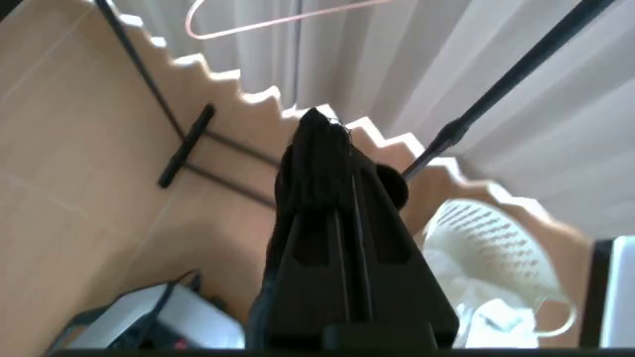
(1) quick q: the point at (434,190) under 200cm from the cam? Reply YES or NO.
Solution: YES
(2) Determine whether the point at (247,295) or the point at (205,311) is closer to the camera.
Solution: point at (205,311)
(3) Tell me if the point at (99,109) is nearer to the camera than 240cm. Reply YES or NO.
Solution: YES
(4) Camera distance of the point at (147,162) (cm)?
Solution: 129
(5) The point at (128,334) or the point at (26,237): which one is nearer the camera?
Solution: point at (128,334)
